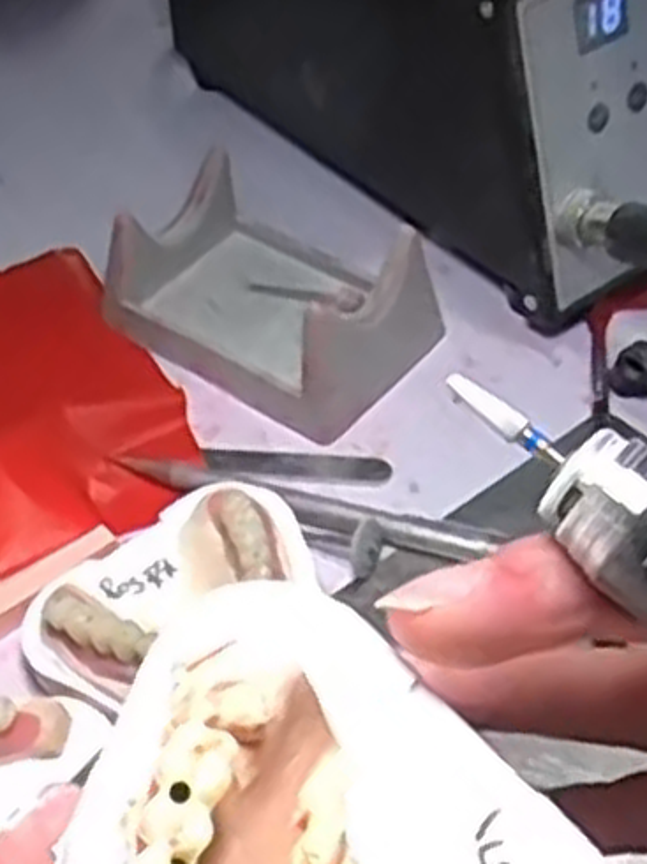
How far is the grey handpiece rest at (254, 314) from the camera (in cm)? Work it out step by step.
Edge pixels: (116, 215), (404, 374)
Actual span ≈ 10.8 cm
Apparent span = √((404 − 116)² + (374 − 215)²) = 329 px
Focal length ≈ 1220 px
Depth = focal length × actual span ÷ apparent span = 1220 × 10.8 ÷ 329 = 40.0 cm
